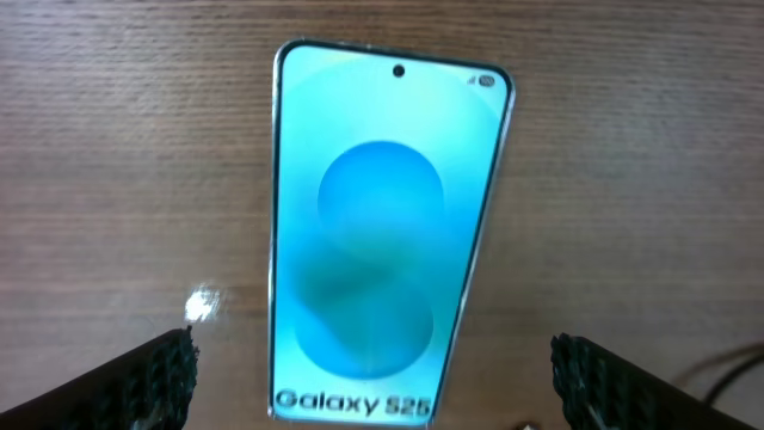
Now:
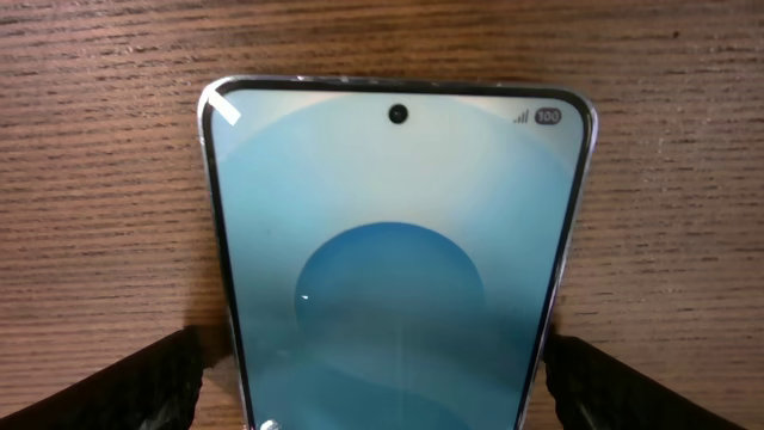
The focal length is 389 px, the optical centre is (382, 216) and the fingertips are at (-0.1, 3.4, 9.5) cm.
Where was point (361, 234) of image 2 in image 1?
[368, 149]
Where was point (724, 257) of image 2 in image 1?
[589, 179]
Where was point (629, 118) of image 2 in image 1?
[525, 81]
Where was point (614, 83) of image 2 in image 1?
[514, 57]
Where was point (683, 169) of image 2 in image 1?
[560, 117]
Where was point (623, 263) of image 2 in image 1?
[528, 182]
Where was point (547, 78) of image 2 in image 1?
[474, 51]
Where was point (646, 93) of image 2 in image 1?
[535, 65]
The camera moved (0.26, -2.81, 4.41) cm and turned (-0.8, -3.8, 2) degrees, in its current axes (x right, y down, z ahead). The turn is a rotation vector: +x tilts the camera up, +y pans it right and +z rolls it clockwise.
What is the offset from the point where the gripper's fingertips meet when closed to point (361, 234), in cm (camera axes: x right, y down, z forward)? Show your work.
Same point in image 1: (368, 149)
Lens distortion: small
Corrected for the turn = (368, 149) rotated by (0.8, 3.8, -2) degrees = (391, 144)
Shift in y = 144 - 234 = -90 px
Pixels from centre = 144 - 216 = -72 px
Depth = (focal length * move down - pixels from centre * move ahead) / shift = (389 * (-2.81) - (-72) * 4.41) / (-90) = (-1093.09 - (-317.52)) / (-90) = -775.57 / (-90) = 8.6 cm
Right of the camera = (x - centre x) * depth / focal length = (361 - 382) * 8.6 / 389 = -0.5 cm
Down from the camera = (y - centre y) * depth / focal length = (234 - 216) * 8.6 / 389 = 0.4 cm
Offset = (right, down, depth) - fingertips = (-0.5, 0.4, 8.6) - (-0.1, 3.4, 9.5) = (-0.4, -3.0, -0.9) cm
Between the fingers? no
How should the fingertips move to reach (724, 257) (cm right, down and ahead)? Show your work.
Same point in image 1: (589, 179)
Lens distortion: small
Corrected for the turn = (589, 179) rotated by (0.8, 3.8, -2) degrees = (622, 164)
Shift in x = 622 - 724 = -102 px
Pixels from centre = 622 - 382 = 240 px
Depth = (focal length * move right - pixels from centre * move ahead) / shift = (389 * 0.26 - 240 * 4.41) / (-102) = (101.14 - 1058.4) / (-102) = -957.26 / (-102) = 9.4 cm
Right of the camera = (x - centre x) * depth / focal length = (724 - 382) * 9.4 / 389 = 8.3 cm
Down from the camera = (y - centre y) * depth / focal length = (257 - 216) * 9.4 / 389 = 1.0 cm
Offset = (right, down, depth) - fingertips = (8.3, 1.0, 9.4) - (-0.1, 3.4, 9.5) = (8.4, -2.4, -0.1) cm
Between the fingers? no
